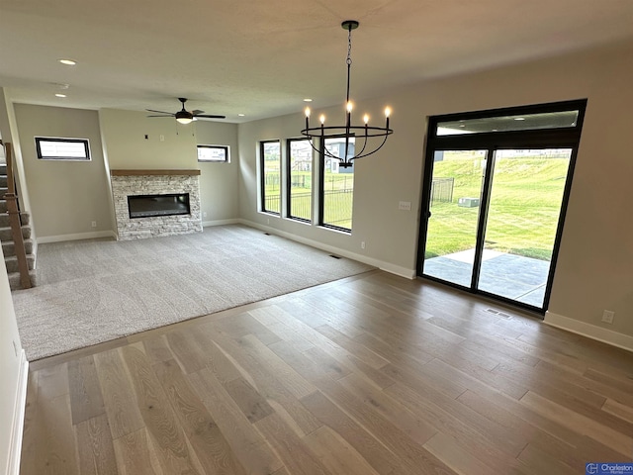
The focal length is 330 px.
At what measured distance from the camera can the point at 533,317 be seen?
12.0 feet

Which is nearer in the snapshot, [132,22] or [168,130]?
[132,22]

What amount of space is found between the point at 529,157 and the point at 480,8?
203cm

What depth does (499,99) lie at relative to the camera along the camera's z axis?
3600 mm

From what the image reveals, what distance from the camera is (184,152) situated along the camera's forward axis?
7.38 m

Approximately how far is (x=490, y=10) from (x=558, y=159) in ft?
6.45

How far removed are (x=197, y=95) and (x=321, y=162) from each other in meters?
2.43

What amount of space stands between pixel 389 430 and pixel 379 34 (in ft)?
9.45

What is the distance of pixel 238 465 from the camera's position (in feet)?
6.02

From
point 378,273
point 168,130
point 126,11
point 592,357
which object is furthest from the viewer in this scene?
point 168,130

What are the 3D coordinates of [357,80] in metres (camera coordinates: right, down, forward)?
(0.50, -1.93, 4.03)

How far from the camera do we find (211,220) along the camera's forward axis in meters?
8.52

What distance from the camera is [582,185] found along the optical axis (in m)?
3.17

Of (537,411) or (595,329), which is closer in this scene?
(537,411)

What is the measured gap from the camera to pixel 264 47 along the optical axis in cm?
290

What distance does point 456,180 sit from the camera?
14.2ft

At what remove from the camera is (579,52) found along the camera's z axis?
2977 mm

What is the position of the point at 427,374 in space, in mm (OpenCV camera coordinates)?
(900, 1108, 2650)

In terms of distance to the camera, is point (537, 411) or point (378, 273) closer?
point (537, 411)

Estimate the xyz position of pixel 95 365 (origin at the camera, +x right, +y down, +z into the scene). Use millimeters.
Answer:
(-1818, 1054, 2695)

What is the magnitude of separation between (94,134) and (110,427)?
648cm

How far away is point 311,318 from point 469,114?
309 centimetres

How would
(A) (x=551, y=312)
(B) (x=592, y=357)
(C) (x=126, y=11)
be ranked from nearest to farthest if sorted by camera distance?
(C) (x=126, y=11) < (B) (x=592, y=357) < (A) (x=551, y=312)
